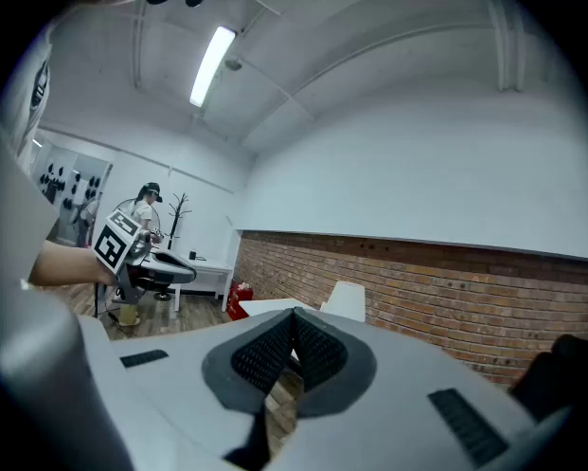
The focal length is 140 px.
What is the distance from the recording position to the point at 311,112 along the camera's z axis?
5.354 feet

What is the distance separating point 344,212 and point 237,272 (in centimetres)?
217.0

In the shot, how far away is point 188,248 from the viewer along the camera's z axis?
6.965 ft

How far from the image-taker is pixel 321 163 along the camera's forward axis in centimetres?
137.9

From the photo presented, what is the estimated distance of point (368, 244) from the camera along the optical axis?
3.334 feet

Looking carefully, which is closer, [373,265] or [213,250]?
[373,265]

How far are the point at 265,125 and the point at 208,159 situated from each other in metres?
1.197

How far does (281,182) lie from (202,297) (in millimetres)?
2396

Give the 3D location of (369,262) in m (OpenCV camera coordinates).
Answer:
(0.563, 0.198, 0.980)

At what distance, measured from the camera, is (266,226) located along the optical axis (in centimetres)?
182.7

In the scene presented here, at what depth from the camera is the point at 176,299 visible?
1565 millimetres

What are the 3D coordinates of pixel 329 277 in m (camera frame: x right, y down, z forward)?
(0.309, 0.360, 1.183)

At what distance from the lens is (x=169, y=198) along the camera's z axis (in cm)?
188.4

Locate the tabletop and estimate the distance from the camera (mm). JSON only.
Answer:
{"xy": [269, 306], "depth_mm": 1064}

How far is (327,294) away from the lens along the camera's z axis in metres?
1.157

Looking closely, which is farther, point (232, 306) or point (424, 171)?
point (232, 306)

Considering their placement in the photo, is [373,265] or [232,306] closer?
[373,265]

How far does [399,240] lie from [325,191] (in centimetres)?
74.6
